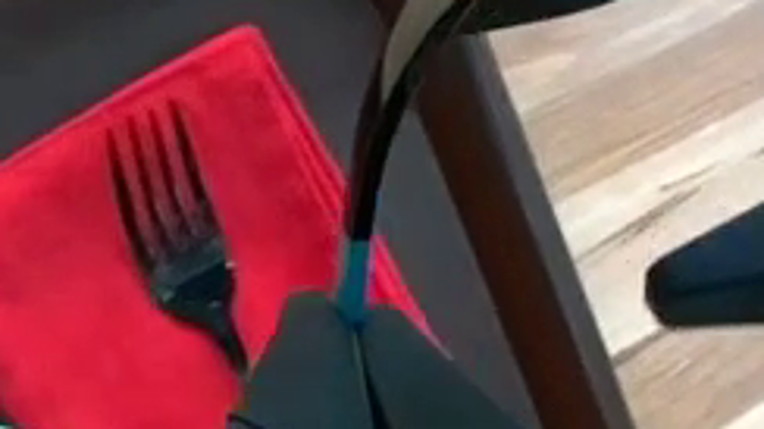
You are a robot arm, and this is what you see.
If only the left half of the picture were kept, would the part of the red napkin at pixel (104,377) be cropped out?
no
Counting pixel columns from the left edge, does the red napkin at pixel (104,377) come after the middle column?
no
